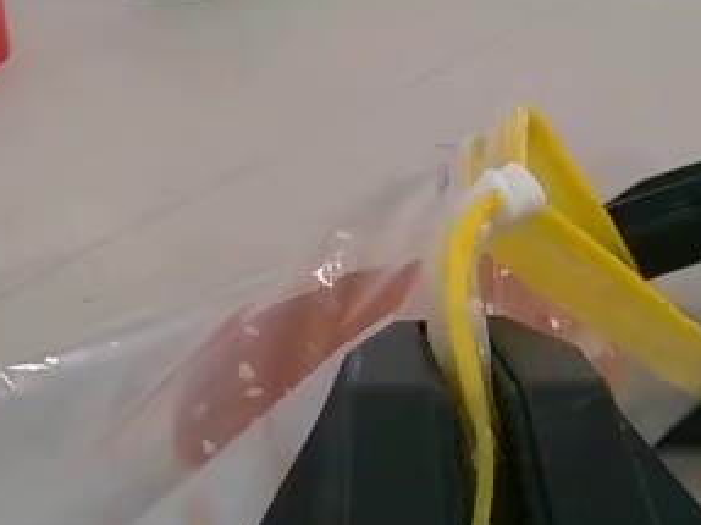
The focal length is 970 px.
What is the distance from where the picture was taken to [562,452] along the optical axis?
7.0cm

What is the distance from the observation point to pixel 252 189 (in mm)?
354

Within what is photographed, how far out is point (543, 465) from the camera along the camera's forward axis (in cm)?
6.9

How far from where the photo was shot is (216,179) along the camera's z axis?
36.2 cm

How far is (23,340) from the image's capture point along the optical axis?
27.2cm

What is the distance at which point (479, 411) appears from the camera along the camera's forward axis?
0.078 meters

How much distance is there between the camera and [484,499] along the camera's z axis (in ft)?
0.244

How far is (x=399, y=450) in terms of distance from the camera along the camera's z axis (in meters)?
0.070
